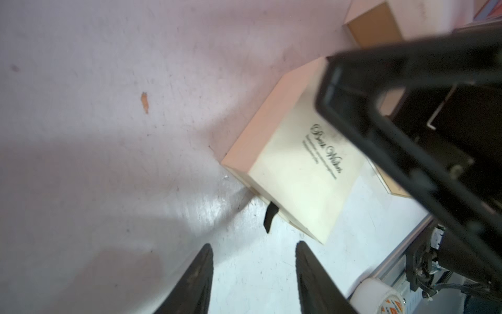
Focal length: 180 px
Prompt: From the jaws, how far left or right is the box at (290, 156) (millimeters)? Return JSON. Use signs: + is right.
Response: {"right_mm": 20}

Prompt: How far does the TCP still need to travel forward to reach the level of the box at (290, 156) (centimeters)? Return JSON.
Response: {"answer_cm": 2.1}

